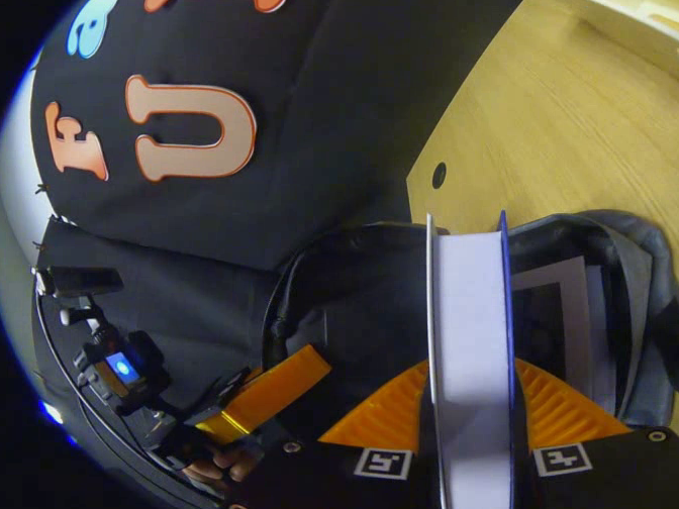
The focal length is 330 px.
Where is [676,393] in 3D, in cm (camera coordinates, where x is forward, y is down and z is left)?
(11.1, 12.5, -21.4)

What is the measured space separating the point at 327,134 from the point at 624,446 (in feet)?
2.362

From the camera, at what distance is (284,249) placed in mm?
1077

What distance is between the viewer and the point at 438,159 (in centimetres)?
63.1

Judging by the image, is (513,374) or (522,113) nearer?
(513,374)

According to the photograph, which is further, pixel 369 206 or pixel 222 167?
pixel 369 206

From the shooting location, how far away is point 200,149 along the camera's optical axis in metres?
0.660

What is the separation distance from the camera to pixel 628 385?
135 millimetres

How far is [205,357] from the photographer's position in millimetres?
1106

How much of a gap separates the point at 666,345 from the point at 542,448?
0.546 ft

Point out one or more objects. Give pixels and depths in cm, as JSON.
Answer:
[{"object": "schoolbag", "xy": [641, 285], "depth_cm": 12.9}]

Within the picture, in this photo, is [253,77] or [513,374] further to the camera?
[253,77]

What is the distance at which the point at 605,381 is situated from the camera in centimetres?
15.2

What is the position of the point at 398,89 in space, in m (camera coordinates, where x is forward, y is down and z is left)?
(0.556, -0.367, -0.092)

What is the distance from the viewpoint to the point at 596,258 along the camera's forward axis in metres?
0.176

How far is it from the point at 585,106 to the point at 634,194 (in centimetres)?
13.6

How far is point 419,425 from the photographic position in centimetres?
9.1

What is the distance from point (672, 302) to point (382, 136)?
0.667 m
